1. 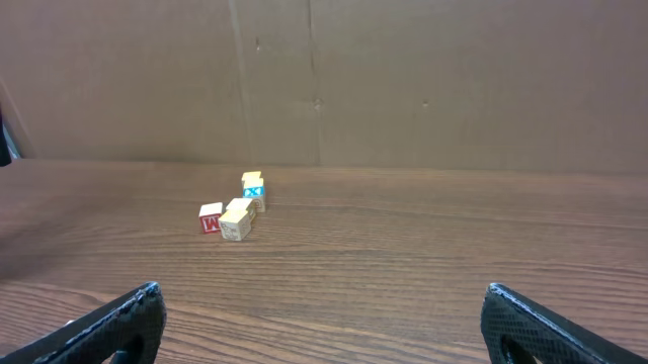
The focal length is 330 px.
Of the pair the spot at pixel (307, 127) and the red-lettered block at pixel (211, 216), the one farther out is the spot at pixel (307, 127).
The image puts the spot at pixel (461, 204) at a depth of 48.8 cm.
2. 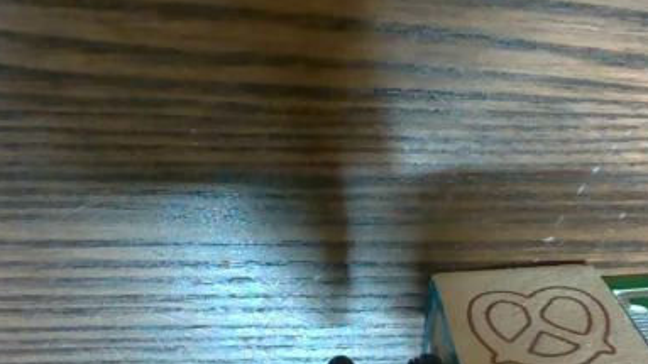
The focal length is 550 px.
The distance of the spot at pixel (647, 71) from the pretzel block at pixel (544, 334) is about 4.4 cm.
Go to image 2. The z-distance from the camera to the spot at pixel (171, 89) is 7.9 cm.
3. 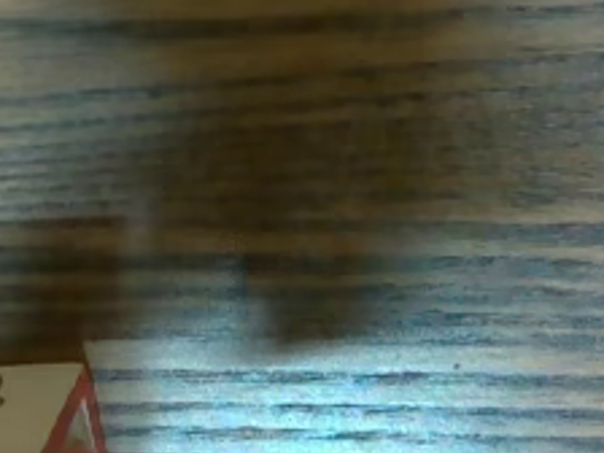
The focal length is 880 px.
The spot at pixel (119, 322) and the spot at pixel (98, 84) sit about 3.1 cm from each other.
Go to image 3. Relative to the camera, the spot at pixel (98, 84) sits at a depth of 10.2 cm.
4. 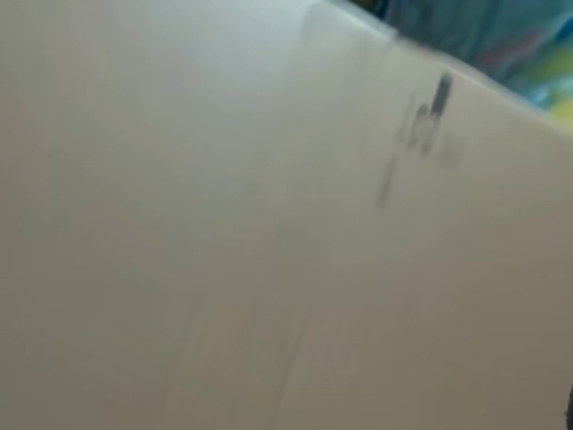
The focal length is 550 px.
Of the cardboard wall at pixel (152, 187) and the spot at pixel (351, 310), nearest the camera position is the cardboard wall at pixel (152, 187).
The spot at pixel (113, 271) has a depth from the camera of 63.2 cm.
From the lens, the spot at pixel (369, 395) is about 75.9 cm away.
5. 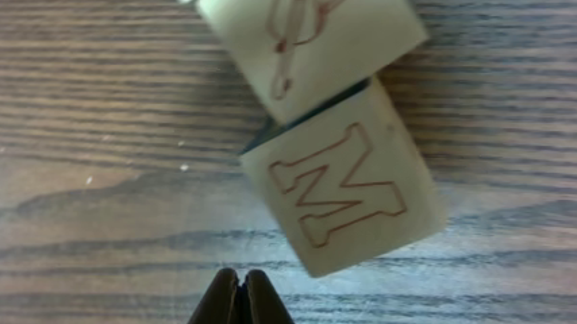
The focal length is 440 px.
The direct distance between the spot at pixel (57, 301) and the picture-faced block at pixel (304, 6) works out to 13.7 cm.
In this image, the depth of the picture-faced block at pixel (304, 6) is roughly 7.5 cm.
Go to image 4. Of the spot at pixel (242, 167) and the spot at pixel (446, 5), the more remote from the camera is the spot at pixel (446, 5).
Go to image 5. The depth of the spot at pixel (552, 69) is 10.1 cm.
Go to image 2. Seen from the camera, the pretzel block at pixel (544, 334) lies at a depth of 8.5 cm.
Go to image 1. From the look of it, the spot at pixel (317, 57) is 57.5 cm from the camera.
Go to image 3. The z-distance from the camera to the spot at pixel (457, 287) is 11.1 cm.
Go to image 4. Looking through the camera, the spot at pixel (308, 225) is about 72.8 cm away.
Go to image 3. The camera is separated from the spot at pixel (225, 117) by 10.3 cm.
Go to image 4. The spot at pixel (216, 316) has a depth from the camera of 67.7 cm.
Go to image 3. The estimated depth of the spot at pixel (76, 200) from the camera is 10.7 cm.
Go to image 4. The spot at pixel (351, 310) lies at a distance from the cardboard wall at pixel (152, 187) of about 30.9 cm.
